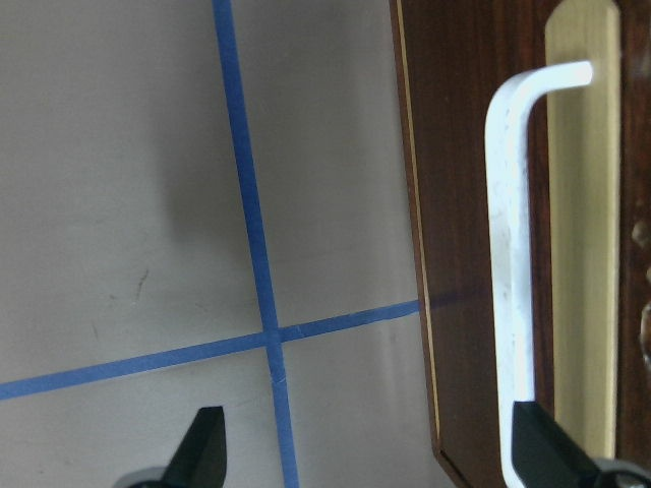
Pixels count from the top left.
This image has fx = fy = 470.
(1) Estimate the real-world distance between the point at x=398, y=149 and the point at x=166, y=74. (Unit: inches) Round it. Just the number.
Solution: 5
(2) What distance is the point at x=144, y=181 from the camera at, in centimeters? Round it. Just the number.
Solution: 26
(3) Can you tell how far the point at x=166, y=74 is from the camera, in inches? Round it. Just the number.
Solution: 10
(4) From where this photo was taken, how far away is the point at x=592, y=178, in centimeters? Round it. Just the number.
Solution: 16
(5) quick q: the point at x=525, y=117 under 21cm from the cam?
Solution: yes
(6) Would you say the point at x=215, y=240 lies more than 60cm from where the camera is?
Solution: no
